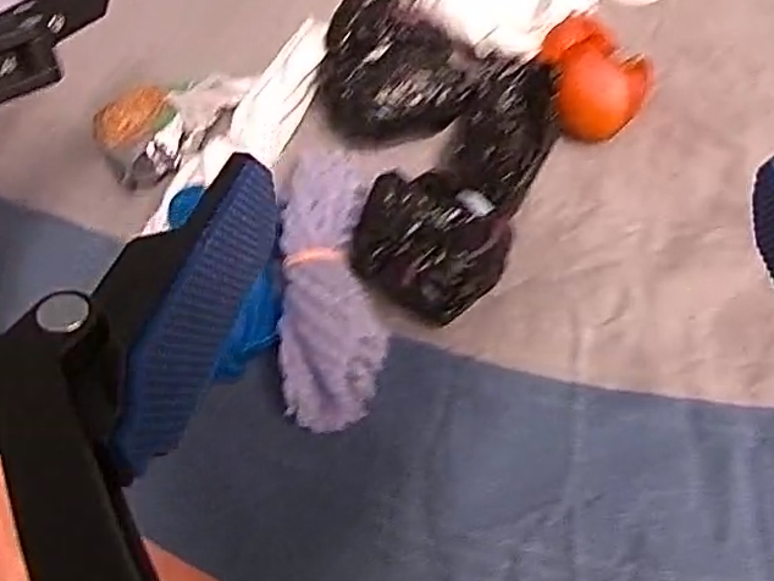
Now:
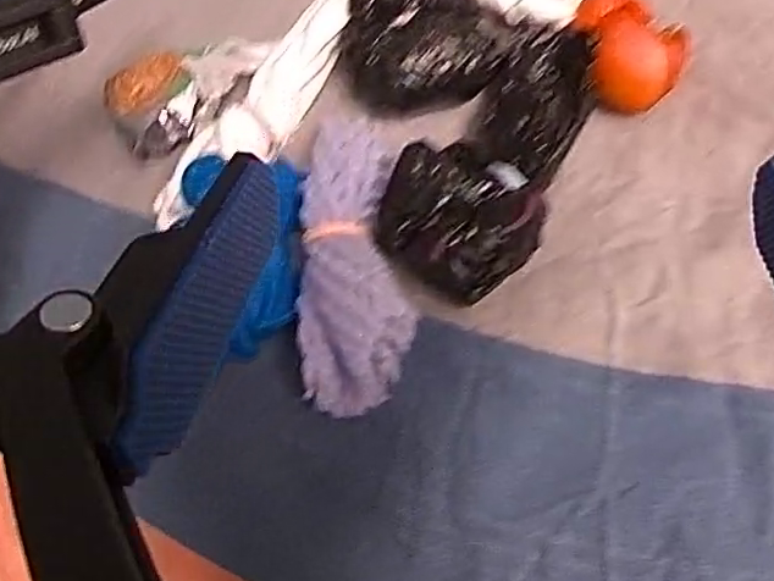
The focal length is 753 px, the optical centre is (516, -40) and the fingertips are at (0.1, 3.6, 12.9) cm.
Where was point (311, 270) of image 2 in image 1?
[291, 294]
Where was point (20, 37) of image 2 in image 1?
out of view
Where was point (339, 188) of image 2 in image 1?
[317, 216]
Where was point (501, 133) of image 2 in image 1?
[470, 162]
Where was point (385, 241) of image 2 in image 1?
[360, 265]
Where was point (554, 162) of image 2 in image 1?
[520, 190]
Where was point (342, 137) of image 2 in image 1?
[320, 167]
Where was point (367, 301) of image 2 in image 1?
[343, 323]
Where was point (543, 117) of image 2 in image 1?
[508, 147]
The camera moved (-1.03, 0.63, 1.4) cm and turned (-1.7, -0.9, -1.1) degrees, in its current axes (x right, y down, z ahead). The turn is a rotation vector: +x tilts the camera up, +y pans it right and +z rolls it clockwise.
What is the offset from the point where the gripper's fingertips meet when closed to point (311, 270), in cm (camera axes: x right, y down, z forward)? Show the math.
Same point in image 1: (291, 294)
Lens distortion: too large to triangulate
Estimated depth ≈ 25.4 cm
Right of the camera ≈ -7.6 cm
Down from the camera ≈ 11.4 cm
From the fingertips = (right, down, depth) - fingertips = (-7.6, 11.4, 25.4) - (0.1, 3.6, 12.9) = (-7.7, 7.8, 12.5) cm
Between the fingers? no
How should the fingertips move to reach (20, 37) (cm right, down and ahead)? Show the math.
Same point in image 1: out of view, so can't triangulate
Estimated depth ≈ 18.3 cm
Right of the camera ≈ -14.4 cm
Down from the camera ≈ 2.2 cm
From the fingertips = (right, down, depth) - fingertips = (-14.4, 2.2, 18.3) - (0.1, 3.6, 12.9) = (-14.5, -1.4, 5.4) cm
Between the fingers? no
